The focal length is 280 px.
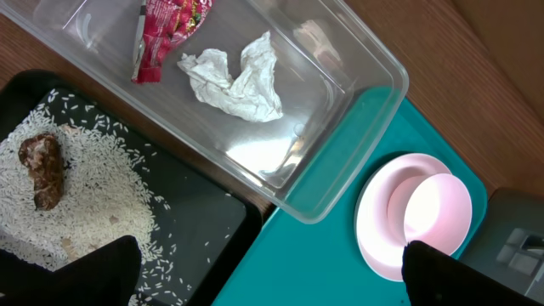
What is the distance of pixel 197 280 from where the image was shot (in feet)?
1.078

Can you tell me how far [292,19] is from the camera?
0.327m

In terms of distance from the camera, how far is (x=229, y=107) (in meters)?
0.294

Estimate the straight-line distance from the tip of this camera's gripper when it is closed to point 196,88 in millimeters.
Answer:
232

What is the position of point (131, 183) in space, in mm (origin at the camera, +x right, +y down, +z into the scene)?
(-155, 32, 300)

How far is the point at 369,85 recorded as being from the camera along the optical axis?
0.346 metres

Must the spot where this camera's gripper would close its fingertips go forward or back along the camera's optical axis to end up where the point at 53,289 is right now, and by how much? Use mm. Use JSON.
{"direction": "back", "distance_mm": 36}

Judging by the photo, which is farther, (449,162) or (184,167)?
(449,162)

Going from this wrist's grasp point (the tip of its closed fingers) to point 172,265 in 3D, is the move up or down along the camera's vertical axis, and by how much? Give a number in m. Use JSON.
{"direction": "down", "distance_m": 0.096}

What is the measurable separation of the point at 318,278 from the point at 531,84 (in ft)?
1.527

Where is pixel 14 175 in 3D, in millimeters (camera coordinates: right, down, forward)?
(-253, 21, 267)

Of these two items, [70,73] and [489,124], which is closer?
[70,73]

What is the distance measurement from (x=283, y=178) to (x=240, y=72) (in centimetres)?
14.0

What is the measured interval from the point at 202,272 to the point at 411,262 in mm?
293

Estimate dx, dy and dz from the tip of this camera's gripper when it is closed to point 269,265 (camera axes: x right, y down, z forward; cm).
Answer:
(-0.3, 11.0, 26.0)

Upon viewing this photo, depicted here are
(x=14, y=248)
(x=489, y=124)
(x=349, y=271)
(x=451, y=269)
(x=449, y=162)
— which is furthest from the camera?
(x=489, y=124)

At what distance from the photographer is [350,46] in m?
0.291

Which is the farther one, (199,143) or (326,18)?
(199,143)

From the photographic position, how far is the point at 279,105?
1.070ft

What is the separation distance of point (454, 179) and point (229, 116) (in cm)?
31.5

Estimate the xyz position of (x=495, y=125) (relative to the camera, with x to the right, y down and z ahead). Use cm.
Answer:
(37.6, -4.9, 46.2)

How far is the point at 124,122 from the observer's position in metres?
0.294

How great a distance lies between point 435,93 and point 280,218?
11.99 inches

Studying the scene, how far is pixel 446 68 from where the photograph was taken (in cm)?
42.4

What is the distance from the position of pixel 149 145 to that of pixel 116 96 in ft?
0.201

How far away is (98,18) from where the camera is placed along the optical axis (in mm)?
283

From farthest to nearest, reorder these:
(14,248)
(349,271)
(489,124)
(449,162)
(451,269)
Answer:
1. (489,124)
2. (449,162)
3. (349,271)
4. (14,248)
5. (451,269)
